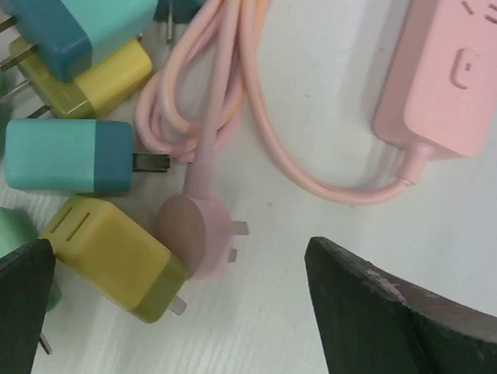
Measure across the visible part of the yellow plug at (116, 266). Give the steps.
Actual size ≈ 2.6 cm
Endpoints: (99, 289), (144, 230)
Size in pixels = √((144 - 99)² + (289 - 230)²) = 74 px
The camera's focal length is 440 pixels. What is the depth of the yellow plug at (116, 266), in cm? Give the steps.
Depth = focal length × actual size / size in pixels = 440 × 2.6 / 74 = 15.5 cm
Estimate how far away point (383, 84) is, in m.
0.23
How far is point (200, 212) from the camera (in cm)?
16.8
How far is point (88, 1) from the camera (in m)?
0.15
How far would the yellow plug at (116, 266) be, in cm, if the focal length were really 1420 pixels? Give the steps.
Depth = focal length × actual size / size in pixels = 1420 × 2.6 / 74 = 49.9 cm
